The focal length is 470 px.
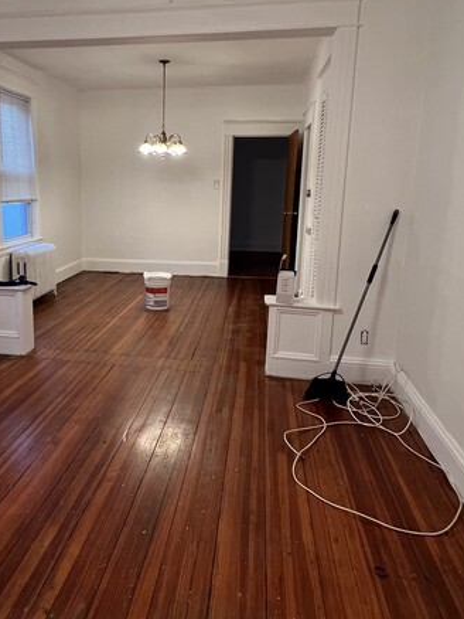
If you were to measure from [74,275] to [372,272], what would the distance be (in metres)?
4.72

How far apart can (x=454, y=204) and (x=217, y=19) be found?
6.22ft

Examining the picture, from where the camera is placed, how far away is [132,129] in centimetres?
653

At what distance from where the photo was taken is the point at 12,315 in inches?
140

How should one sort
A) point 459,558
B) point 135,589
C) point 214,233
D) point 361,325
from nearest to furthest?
point 135,589
point 459,558
point 361,325
point 214,233

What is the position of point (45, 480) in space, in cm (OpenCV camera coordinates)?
(-89, 80, 214)

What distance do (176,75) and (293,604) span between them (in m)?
5.61

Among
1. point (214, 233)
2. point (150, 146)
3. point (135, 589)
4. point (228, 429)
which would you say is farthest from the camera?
point (214, 233)

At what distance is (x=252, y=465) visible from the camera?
244cm

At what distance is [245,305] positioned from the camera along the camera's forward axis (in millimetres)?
5534

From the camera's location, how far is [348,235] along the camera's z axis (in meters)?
3.33

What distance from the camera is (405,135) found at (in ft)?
10.4

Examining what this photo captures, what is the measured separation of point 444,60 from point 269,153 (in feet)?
21.8

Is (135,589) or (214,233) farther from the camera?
(214,233)

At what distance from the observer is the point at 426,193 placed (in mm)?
2965

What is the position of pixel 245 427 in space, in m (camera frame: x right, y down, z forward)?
(0.04, 0.66, 2.80)

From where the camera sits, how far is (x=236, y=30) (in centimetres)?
306

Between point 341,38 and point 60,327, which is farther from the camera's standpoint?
point 60,327

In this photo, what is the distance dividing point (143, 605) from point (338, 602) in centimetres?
65

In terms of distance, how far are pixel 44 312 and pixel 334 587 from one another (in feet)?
13.3

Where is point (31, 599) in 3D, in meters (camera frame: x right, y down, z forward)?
(-0.68, 0.96, 1.53)

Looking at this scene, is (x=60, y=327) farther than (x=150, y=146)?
No

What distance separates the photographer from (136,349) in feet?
13.0
